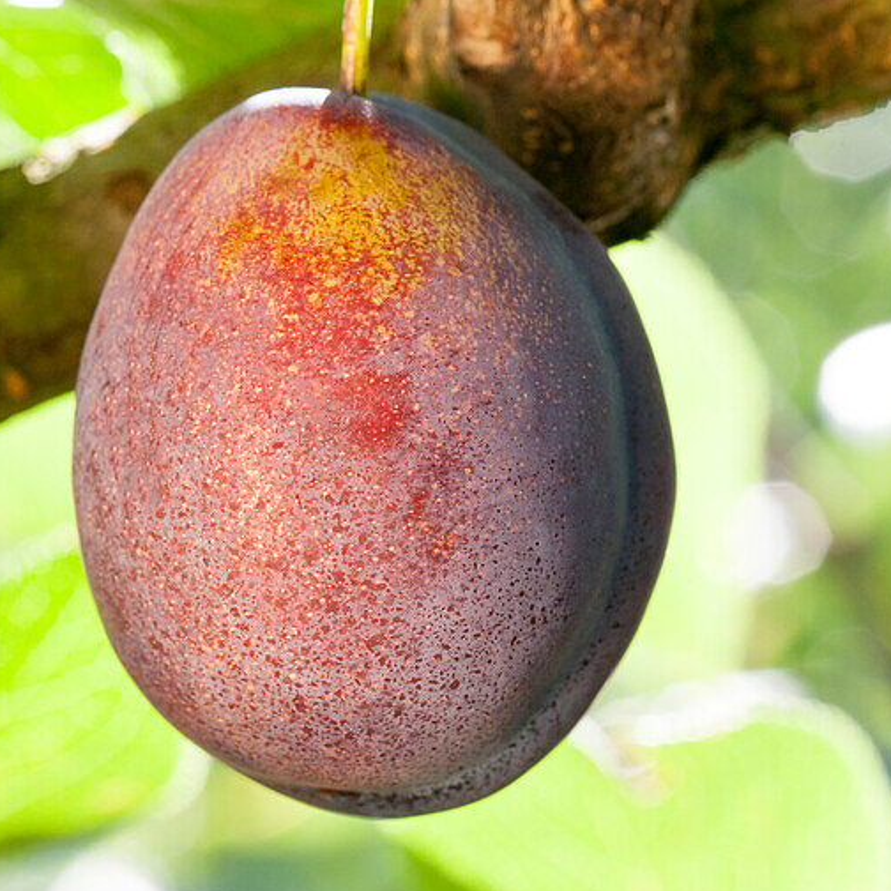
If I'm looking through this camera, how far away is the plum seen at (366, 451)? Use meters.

0.175 meters

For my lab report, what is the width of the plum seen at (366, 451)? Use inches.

1.6 inches

